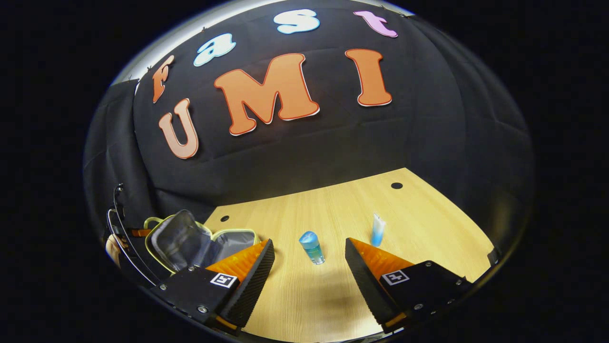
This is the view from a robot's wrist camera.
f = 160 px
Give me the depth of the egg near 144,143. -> This photo doesn't show any egg.
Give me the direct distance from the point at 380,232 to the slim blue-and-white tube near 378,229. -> about 1.1 cm
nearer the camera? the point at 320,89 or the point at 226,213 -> the point at 320,89
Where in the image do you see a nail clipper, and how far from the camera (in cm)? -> I can't find the nail clipper in this picture.
